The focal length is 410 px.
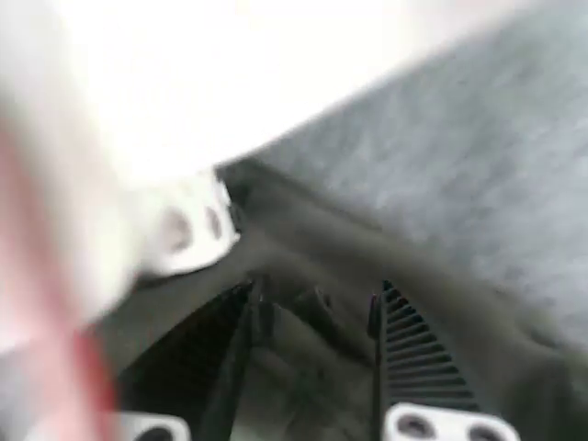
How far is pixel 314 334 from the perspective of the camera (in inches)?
5.38

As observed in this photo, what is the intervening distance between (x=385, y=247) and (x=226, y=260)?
5.6 centimetres

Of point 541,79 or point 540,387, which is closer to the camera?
point 540,387

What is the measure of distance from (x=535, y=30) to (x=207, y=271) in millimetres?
158

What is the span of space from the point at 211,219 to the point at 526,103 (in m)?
0.130

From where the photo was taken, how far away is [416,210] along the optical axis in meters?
0.157

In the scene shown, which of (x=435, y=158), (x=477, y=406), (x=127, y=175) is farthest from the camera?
(x=435, y=158)

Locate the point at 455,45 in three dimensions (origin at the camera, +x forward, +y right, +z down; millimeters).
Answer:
(160, 59, -68)

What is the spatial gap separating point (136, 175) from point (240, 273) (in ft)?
0.151

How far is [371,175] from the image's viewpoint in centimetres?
15.5

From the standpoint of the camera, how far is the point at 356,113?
15.4 centimetres

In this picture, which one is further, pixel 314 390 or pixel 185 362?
pixel 314 390

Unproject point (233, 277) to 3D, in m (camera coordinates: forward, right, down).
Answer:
(0.140, -0.023, 0.019)

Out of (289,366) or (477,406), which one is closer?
(477,406)

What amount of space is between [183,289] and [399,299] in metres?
0.070

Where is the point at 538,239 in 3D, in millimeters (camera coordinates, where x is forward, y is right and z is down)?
(164, 93, 7)

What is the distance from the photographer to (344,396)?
0.449ft

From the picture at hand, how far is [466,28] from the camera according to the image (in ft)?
0.527

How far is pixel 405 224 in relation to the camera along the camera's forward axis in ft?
0.515

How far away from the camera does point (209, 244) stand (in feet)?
0.448

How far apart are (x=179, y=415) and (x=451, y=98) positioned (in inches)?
5.60

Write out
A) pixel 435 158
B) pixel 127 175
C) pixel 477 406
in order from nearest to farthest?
pixel 477 406, pixel 127 175, pixel 435 158

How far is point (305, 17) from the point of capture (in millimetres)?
145
